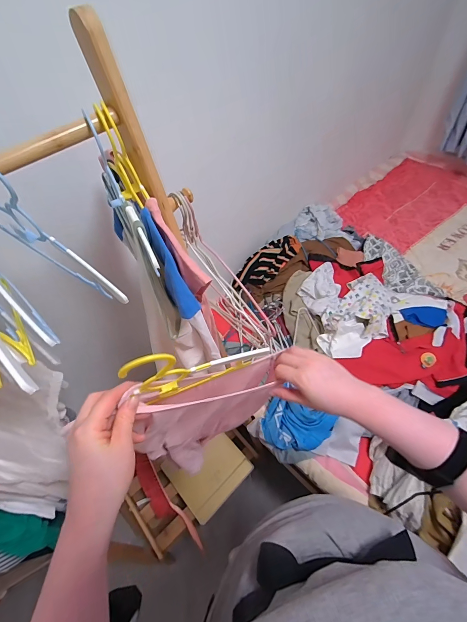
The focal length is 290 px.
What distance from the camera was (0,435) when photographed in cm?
39.8

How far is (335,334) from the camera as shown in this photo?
3.250 feet

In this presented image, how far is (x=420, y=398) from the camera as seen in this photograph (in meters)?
0.967

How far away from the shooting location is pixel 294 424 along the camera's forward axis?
92.0 cm

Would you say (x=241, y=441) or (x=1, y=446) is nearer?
(x=1, y=446)

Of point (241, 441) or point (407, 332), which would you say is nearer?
point (407, 332)

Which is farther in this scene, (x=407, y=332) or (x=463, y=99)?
(x=463, y=99)

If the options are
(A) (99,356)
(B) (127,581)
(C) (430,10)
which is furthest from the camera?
(C) (430,10)

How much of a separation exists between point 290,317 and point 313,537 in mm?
840

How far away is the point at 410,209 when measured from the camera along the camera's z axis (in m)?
1.503

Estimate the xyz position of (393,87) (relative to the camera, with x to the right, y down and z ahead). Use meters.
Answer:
(0.914, -1.278, 1.683)

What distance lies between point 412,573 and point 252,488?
1.238 metres

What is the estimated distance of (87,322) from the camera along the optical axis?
78.2 centimetres

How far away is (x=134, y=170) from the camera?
38.0cm

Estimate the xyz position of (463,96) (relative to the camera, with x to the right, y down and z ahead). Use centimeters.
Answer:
(105.6, -98.9, 135.4)

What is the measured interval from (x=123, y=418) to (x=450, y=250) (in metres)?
1.564

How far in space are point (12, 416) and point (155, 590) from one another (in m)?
1.155

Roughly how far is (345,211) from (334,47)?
41.58 inches

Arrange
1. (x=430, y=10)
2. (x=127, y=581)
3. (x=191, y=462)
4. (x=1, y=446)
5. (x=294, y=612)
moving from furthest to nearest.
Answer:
(x=430, y=10)
(x=127, y=581)
(x=191, y=462)
(x=1, y=446)
(x=294, y=612)

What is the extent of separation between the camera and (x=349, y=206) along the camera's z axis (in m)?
1.574

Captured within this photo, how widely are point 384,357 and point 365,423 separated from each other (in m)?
0.678

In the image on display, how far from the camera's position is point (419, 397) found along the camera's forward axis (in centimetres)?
96.7

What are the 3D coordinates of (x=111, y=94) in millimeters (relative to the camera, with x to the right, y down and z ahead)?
(-133, -236, 320)
